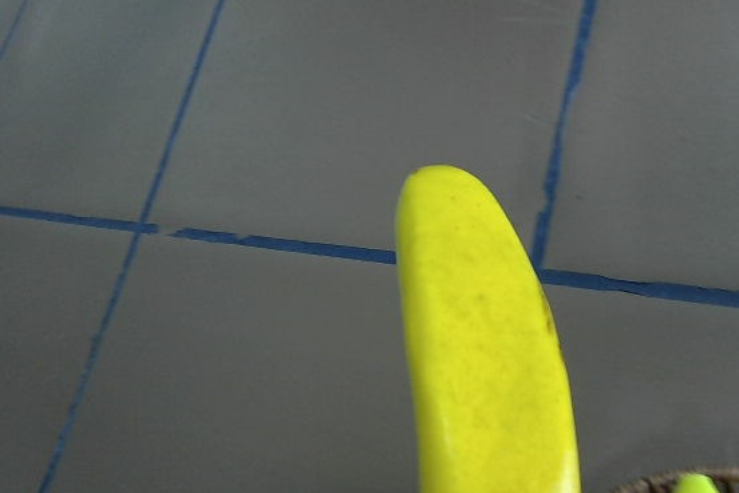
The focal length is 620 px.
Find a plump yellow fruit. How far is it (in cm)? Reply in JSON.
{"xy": [491, 397], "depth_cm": 12.7}
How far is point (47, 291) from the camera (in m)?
0.628
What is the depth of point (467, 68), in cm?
49.2
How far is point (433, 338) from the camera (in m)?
0.136
